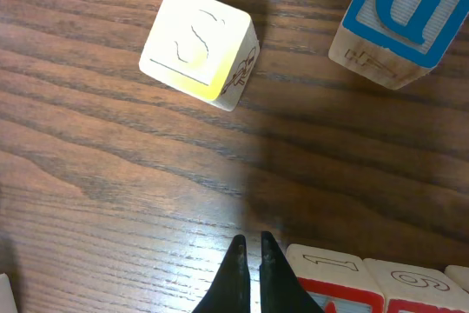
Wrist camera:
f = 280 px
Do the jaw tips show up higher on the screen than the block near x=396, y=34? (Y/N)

N.

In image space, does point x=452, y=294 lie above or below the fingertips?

In the photo, point x=452, y=294 is below the fingertips.

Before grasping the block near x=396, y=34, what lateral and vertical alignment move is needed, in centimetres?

Shift it 4.4 cm right and 6.9 cm up.

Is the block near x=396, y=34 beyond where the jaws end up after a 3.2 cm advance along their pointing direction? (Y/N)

N

